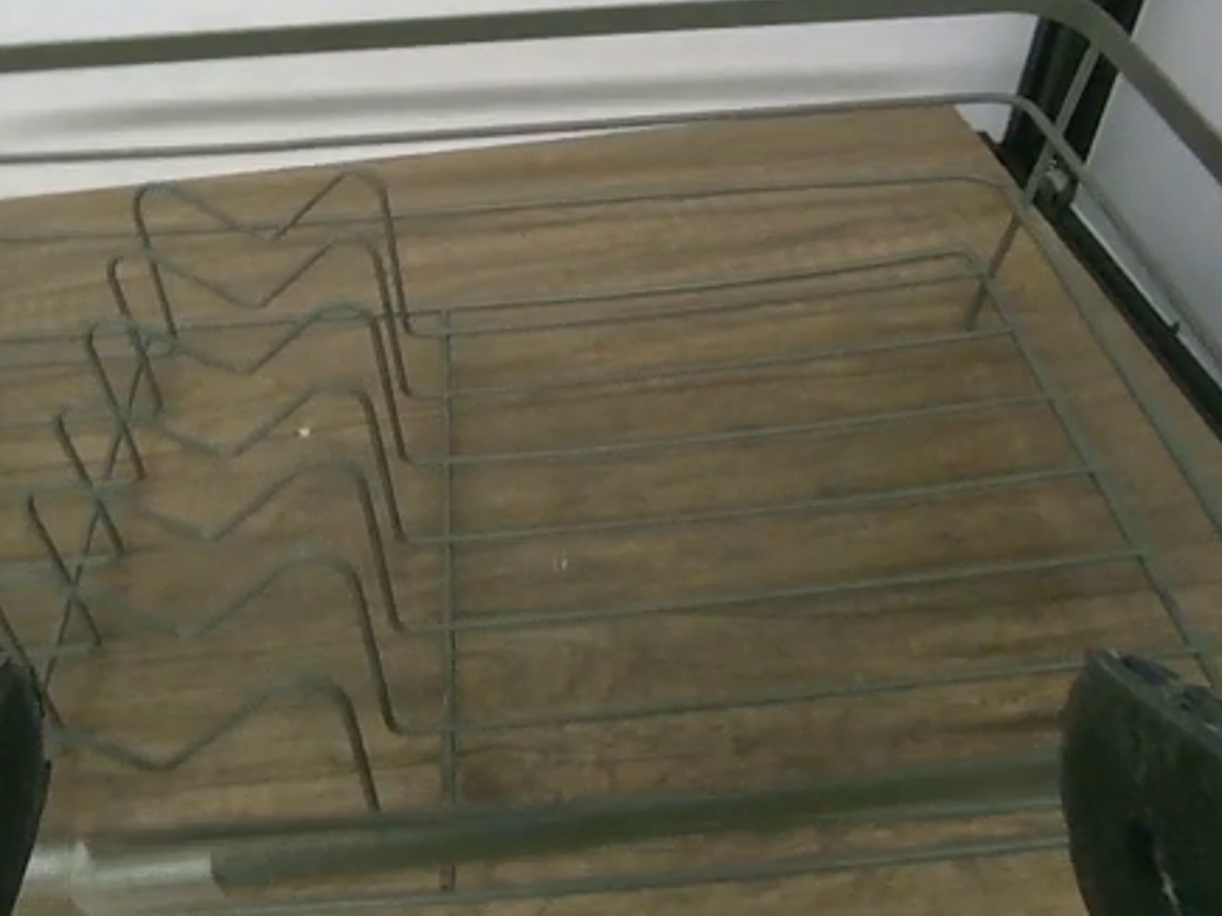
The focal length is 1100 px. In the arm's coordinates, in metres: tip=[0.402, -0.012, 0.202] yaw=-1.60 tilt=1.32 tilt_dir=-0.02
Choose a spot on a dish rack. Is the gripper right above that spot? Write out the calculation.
Dish rack: pixel (636, 490)
Going straight down, the gripper lands: below the picture
Gap right in the picture ~ 0.021 m
Gap up in the picture ~ 0.186 m
Picture right, in the arm's axes = (cos(yaw), sin(yaw)) = (cos(-1.60), sin(-1.60)) = (-0.029, -1.000)
Picture up, in the arm's axes = (-sin(yaw), cos(yaw)) = (1.000, -0.029)
Move = gap right * picture right + gap up * picture up = 0.021 * (-0.029, -1.000) + 0.186 * (1.000, -0.029) = (0.185, -0.026) m
Goal = tip + move = (0.402, -0.012) + (0.185, -0.026) = (0.587, -0.038) m
Distance to move = sqrt(0.185**2 + (-0.026)**2) = 0.187 m
Lined up (within 0.02 m)? 0.187 >= 0.02, so no
